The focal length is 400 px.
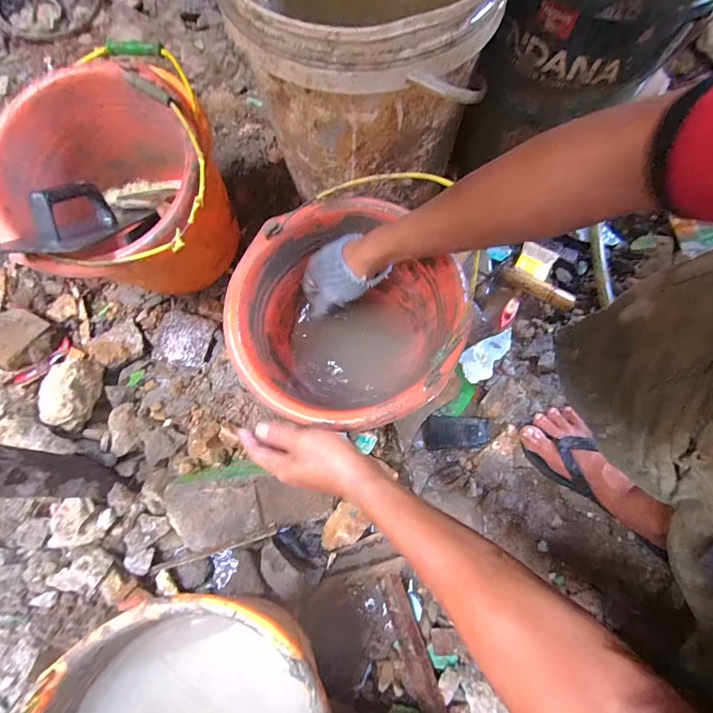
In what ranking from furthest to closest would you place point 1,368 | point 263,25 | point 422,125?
point 1,368 > point 422,125 > point 263,25

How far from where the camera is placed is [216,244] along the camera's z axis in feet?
2.133

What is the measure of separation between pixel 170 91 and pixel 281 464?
494 mm

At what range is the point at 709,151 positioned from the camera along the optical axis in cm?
21.7

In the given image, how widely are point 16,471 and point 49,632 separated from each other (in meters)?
0.280

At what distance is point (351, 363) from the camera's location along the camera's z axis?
0.631 meters

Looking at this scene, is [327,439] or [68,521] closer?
[327,439]

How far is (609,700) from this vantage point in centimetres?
22.4

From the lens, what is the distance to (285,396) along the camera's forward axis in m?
0.455

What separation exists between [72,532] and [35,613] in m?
0.117

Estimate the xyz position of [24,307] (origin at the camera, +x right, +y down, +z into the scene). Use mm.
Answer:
(-589, -86, 732)

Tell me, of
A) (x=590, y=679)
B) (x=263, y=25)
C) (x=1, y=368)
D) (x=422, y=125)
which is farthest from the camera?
(x=1, y=368)

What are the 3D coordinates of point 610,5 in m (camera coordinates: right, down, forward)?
(0.280, -0.386, 0.434)

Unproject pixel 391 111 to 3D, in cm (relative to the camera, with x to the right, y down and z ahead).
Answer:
(4.1, -27.9, 45.7)

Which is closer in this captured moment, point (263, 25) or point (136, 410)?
point (263, 25)

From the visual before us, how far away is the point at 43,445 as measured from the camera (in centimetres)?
58.7

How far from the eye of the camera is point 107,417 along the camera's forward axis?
2.284 feet

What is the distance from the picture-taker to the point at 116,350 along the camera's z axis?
0.684 meters

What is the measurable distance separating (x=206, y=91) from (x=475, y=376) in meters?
0.826

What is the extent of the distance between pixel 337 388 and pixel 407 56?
0.409m

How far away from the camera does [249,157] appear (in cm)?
80.4

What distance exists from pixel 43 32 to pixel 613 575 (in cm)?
153.2

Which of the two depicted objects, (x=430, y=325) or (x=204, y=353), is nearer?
(x=430, y=325)
